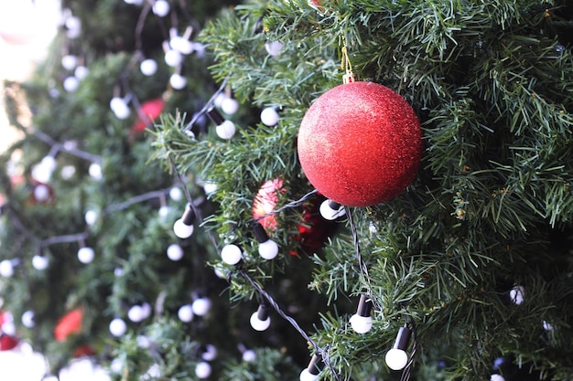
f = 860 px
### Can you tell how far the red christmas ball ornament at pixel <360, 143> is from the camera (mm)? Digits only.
606

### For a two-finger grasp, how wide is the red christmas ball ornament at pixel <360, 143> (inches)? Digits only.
3.5

